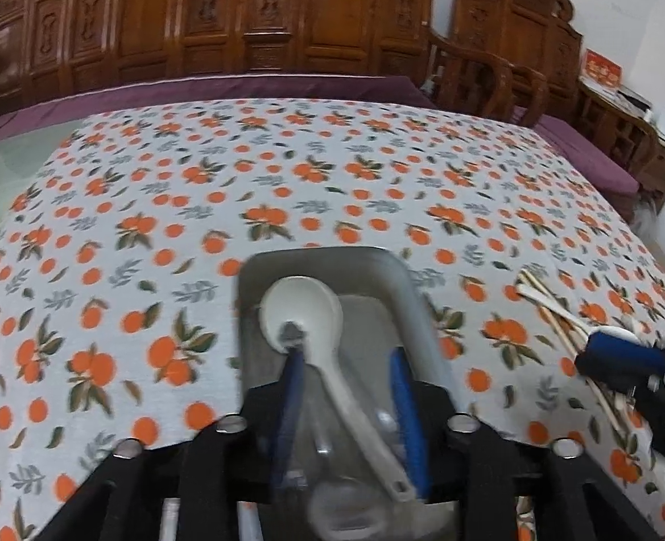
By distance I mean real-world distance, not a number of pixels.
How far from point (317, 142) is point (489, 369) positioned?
37.7 cm

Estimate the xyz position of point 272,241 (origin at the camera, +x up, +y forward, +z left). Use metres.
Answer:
(0.028, 0.330, 0.057)

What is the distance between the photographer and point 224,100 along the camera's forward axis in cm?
57.4

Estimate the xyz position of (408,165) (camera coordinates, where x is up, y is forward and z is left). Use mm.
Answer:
(146, 463, -105)

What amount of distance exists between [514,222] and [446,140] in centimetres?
22.1

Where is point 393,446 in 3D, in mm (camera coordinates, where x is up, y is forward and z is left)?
(-115, 206, -39)

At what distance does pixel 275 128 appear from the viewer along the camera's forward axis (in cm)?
50.0

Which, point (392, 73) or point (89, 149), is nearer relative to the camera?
point (89, 149)

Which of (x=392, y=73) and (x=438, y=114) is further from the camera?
(x=392, y=73)

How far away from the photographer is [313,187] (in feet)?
1.31

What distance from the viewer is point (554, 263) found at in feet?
1.17

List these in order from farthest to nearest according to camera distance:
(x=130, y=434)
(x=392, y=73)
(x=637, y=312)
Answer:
(x=392, y=73)
(x=637, y=312)
(x=130, y=434)

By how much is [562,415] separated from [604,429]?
2.07 inches

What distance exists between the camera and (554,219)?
0.43 metres

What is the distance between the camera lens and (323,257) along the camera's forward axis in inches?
10.00

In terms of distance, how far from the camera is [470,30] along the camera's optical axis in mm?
1076

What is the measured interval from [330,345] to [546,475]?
18.9 centimetres

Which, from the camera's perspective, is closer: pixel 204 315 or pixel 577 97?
pixel 204 315

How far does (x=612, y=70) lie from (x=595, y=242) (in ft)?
5.19

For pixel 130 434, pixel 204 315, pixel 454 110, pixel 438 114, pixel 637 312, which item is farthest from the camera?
pixel 454 110

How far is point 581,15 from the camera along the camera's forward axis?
102.1 centimetres

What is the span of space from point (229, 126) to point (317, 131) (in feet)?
0.46

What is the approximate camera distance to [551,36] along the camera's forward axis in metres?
1.07
